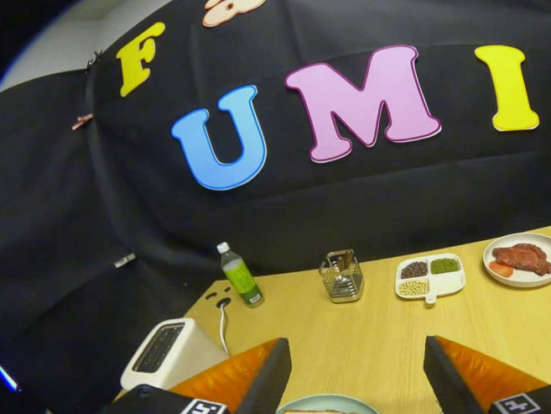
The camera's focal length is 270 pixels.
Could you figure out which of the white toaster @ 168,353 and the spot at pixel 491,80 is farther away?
The spot at pixel 491,80.
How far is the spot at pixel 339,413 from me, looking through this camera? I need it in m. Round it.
0.27 metres.
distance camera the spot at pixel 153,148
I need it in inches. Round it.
36 inches.
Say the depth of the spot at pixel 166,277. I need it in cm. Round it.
109 centimetres.
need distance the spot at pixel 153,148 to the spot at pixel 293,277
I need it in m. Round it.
0.71 metres.
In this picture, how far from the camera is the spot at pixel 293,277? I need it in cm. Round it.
79 centimetres.
